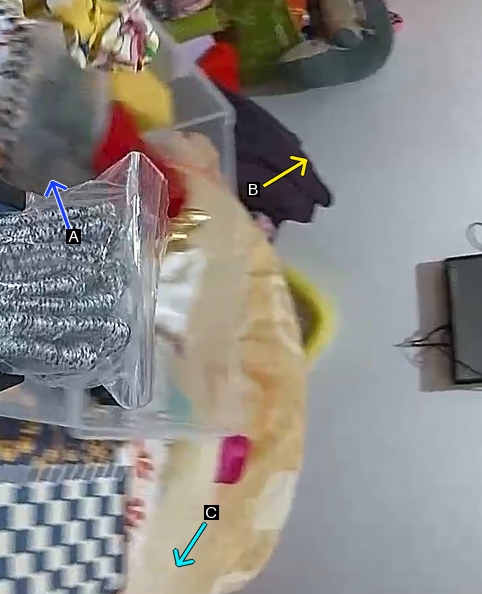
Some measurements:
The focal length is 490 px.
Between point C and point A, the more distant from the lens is point C.
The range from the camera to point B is 112.7 centimeters.
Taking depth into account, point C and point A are 61.6 centimeters apart.
